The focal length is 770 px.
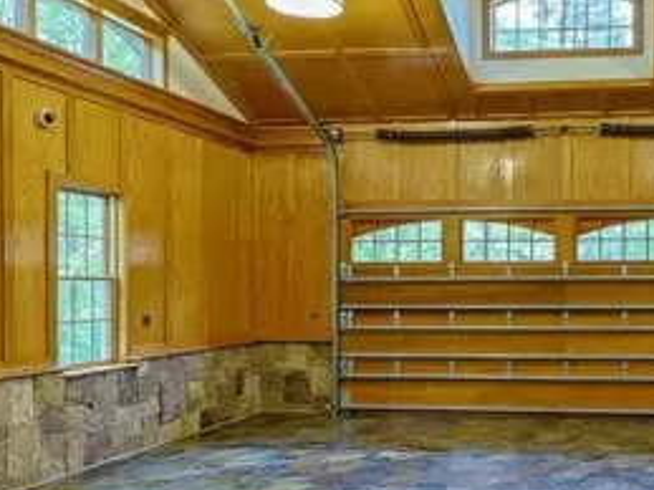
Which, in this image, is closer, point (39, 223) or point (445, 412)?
point (39, 223)

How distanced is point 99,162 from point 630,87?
5.00m

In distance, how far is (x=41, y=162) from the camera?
680 centimetres

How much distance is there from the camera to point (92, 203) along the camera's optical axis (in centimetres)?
751

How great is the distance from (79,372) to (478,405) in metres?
3.97

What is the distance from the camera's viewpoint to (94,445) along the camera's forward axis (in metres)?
7.08

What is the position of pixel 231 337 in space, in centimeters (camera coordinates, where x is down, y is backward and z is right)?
(102, -914, -90)

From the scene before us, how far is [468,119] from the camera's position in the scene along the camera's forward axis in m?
8.84

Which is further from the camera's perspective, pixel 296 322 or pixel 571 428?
pixel 296 322

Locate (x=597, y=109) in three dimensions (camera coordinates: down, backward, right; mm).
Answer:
(-1514, -8149, 2972)

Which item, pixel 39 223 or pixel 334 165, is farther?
pixel 334 165

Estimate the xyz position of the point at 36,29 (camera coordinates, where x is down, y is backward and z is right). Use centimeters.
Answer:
(-161, -686, -200)

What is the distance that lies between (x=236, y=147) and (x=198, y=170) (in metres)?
0.86

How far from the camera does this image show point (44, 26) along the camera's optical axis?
6.96 m

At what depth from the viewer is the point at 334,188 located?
922 centimetres

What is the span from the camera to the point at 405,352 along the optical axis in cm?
895

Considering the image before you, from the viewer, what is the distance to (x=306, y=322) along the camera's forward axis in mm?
9425

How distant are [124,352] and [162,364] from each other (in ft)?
1.78

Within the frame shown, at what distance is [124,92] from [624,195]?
16.1 feet

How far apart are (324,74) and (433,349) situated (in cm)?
321

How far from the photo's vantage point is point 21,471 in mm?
6404
